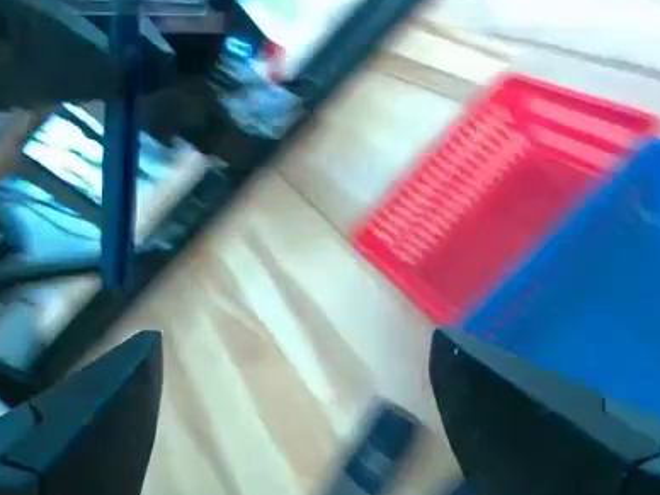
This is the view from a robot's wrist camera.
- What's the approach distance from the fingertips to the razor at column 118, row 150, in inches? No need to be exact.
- 3 in
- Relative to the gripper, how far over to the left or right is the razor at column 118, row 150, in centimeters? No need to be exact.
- Left 5 cm
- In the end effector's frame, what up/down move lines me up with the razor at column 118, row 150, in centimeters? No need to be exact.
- Up 3 cm
